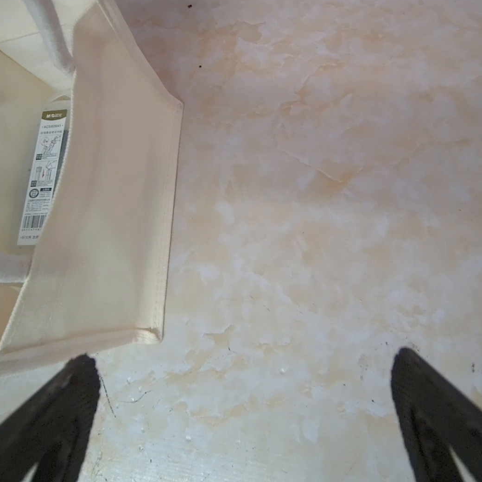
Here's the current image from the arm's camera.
1. State whether the cream canvas bag @ <10, 307> appears left or right of the gripper. Reply in plain English.
Left for the cream canvas bag @ <10, 307>.
2. How far to go forward till I'm level with the cream canvas bag @ <10, 307> in cm? Reply in plain English.
Approximately 6.9 cm.
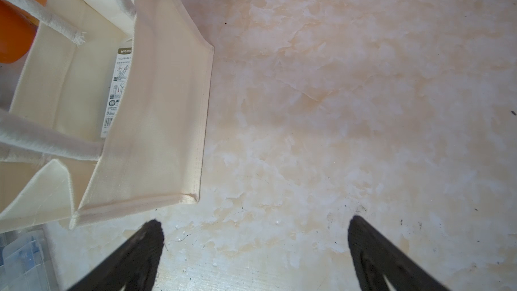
3. State whether the cream canvas bag @ <65, 173> appears left or right of the gripper. Reply in plain English.
Left for the cream canvas bag @ <65, 173>.
4. How far to go forward till I'm level with the cream canvas bag @ <65, 173> in cm? Reply in plain English.
Approximately 6.4 cm.
